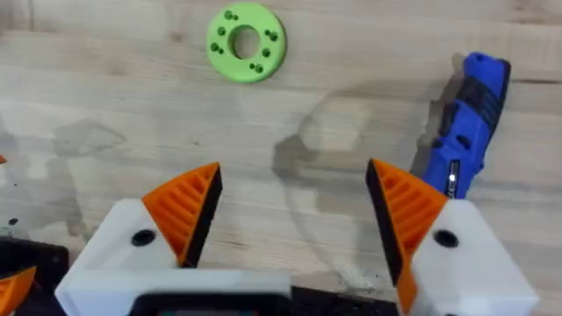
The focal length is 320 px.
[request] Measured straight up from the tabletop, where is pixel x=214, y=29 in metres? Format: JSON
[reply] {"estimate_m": 0.020}
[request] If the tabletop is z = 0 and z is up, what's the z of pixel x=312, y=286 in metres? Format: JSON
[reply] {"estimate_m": 0.000}
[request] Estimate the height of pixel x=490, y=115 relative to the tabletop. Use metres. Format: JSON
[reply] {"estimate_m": 0.037}
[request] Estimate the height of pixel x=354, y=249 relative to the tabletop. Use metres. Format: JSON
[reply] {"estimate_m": 0.000}
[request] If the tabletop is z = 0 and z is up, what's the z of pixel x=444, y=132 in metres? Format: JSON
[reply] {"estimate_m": 0.028}
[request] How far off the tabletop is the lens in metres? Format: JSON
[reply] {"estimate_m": 0.382}
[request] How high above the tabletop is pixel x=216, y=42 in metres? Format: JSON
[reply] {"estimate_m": 0.018}
